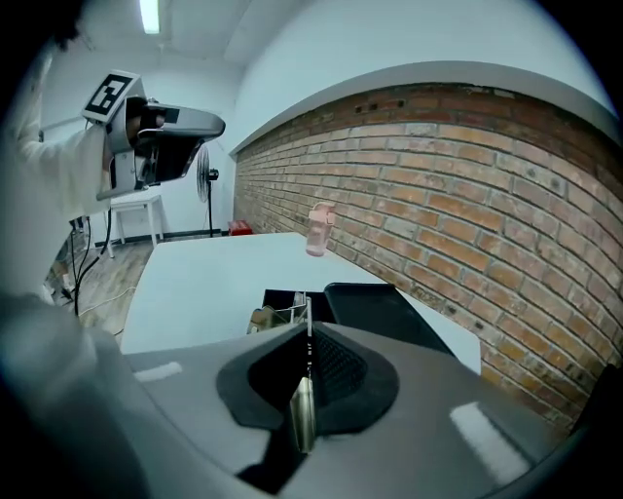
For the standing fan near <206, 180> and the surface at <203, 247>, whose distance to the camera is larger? the standing fan near <206, 180>
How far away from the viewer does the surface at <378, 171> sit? 50.0 cm
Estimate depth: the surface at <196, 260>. 36.2 cm
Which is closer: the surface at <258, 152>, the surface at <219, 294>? the surface at <219, 294>
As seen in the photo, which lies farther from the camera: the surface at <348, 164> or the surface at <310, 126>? the surface at <310, 126>
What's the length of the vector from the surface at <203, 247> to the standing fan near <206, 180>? 205.2 cm
